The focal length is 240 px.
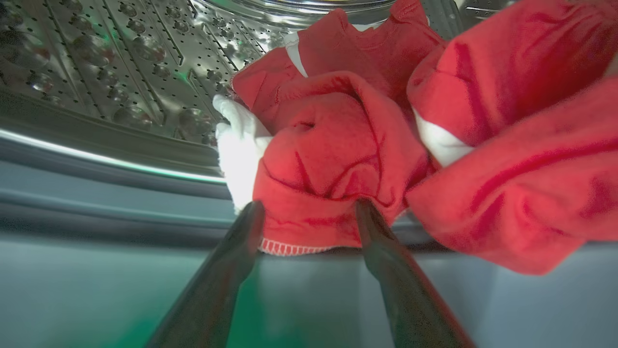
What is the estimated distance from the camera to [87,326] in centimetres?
8.1

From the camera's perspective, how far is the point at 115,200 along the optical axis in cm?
10.1

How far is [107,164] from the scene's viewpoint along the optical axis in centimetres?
10.5

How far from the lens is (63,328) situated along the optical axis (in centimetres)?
7.7

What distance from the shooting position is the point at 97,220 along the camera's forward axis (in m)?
0.095

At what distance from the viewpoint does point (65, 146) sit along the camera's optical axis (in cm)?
9.8

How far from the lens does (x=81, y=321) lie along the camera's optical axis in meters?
0.080

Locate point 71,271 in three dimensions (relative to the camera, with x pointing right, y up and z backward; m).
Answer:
(-0.089, -0.031, -0.083)

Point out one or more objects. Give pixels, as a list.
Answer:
- steel drum [120, 63]
- clothes [338, 154]

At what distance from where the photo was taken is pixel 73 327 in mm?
78
